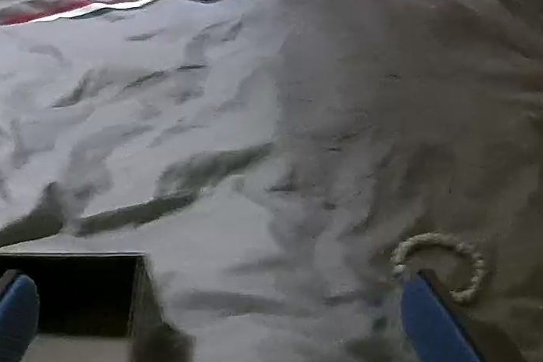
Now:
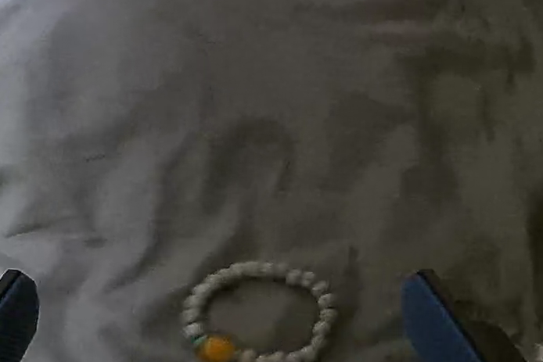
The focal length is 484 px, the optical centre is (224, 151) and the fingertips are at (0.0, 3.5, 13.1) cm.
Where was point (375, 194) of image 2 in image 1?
[510, 206]
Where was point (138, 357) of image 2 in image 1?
[366, 280]
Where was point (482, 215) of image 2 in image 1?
out of view
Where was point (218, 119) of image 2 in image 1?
[411, 138]
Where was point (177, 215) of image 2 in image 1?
[385, 197]
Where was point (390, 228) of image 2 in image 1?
[517, 228]
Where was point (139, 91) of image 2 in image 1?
[357, 108]
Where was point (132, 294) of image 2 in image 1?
[358, 241]
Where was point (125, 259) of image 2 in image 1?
[353, 219]
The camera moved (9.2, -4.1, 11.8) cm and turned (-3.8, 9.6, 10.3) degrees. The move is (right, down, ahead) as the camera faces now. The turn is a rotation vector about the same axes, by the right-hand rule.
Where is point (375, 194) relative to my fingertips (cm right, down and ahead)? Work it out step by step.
Same point in image 1: (510, 206)
Lens distortion: significant, but it mostly cancels in the depth
Without the rotation = (510, 206) rotated by (3.8, -9.6, -10.3) degrees = (411, 130)
Parallax in y = 130 - 194 = -64 px
Pixels from centre = 130 - 151 = -21 px
Depth = (focal length * move down - pixels from centre * move ahead) / parallax = (484 * (-4.1) - (-21) * 11.8) / (-64) = (-1984.4 - (-247.8)) / (-64) = -1736.6 / (-64) = 27.1 cm
Right of the camera ~ 8.7 cm
Down from the camera ~ 2.5 cm
From the fingertips = (right, down, depth) - fingertips = (8.7, 2.5, 27.1) - (0.0, 3.5, 13.1) = (8.7, -1.0, 14.0) cm
Between the fingers? no
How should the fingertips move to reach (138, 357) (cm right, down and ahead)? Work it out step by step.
Same point in image 1: (366, 280)
Lens distortion: too large to triangulate
Depth ~ 20.0 cm
Right of the camera ~ -3.8 cm
Down from the camera ~ 9.2 cm
From the fingertips = (right, down, depth) - fingertips = (-3.8, 9.2, 20.0) - (0.0, 3.5, 13.1) = (-3.8, 5.7, 6.9) cm
Between the fingers? no
